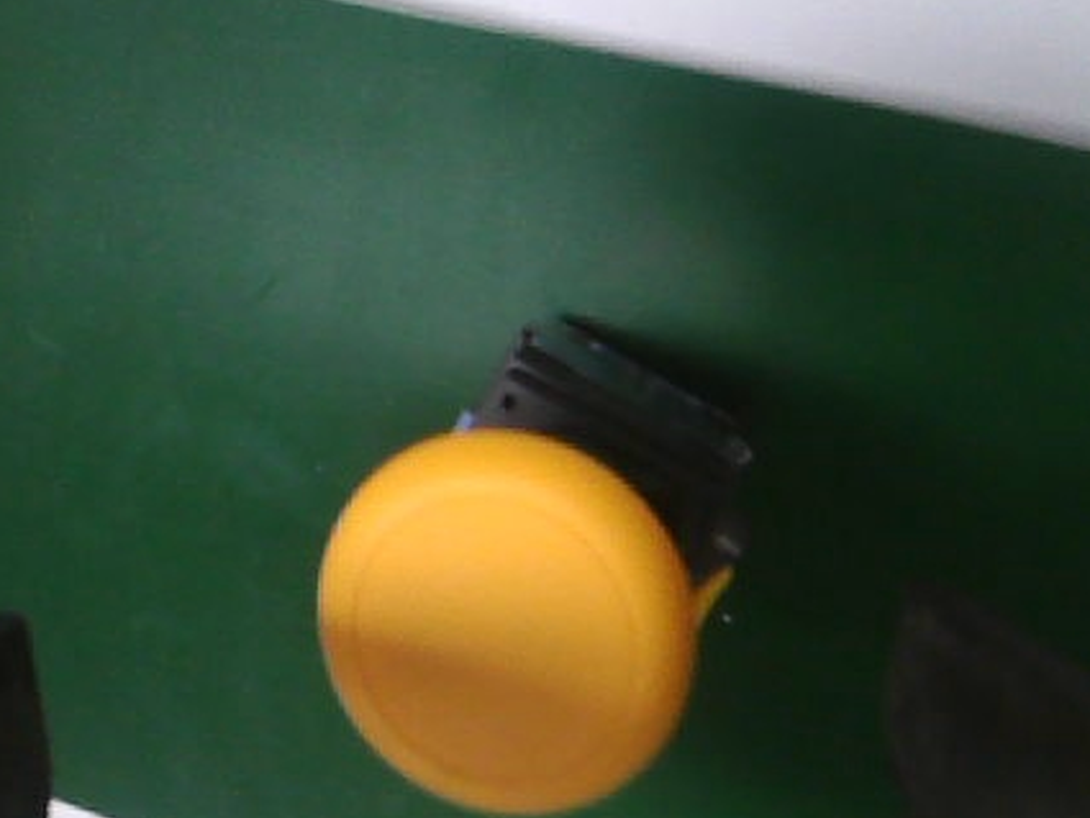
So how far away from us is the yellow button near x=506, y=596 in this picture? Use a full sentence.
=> Looking through the camera, the yellow button near x=506, y=596 is about 12.9 centimeters away.
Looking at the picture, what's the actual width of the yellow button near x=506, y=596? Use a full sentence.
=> Width-wise, the yellow button near x=506, y=596 comes in at 3.9 centimeters.
